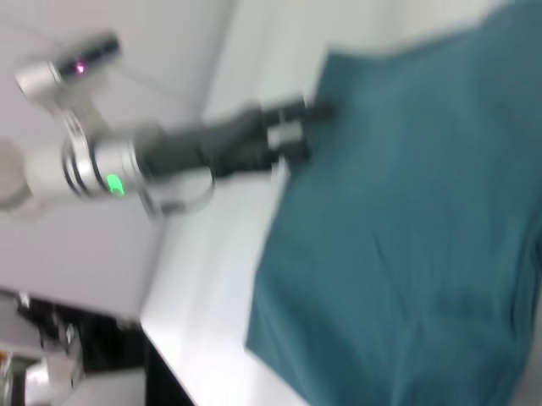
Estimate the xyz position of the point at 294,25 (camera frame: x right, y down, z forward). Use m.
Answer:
(0.023, -0.232, 0.664)

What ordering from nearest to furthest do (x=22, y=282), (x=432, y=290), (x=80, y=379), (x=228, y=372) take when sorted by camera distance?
(x=432, y=290) < (x=228, y=372) < (x=22, y=282) < (x=80, y=379)

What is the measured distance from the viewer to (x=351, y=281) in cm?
33.2

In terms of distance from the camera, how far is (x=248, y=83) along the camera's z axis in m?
0.772

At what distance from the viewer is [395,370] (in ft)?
0.935

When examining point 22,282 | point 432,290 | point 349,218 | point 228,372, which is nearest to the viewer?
point 432,290

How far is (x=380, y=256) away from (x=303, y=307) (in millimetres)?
78

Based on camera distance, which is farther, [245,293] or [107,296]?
[107,296]

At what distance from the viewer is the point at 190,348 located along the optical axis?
637mm

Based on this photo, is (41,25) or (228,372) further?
(41,25)

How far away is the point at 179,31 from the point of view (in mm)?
931

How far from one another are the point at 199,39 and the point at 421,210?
758 millimetres

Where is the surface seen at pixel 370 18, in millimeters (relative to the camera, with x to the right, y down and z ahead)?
(88, -176, 484)

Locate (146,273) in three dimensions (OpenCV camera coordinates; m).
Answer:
(-0.232, 0.121, 0.918)

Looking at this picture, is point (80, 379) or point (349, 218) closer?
point (349, 218)

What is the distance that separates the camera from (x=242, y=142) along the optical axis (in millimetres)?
449

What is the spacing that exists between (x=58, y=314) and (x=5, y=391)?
414 millimetres

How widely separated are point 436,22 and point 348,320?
232 millimetres

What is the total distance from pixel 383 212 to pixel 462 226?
0.197 feet

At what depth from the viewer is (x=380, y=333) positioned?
30.1 centimetres

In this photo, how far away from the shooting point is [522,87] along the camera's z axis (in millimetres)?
261

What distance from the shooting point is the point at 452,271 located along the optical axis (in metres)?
0.265

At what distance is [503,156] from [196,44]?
2.578ft
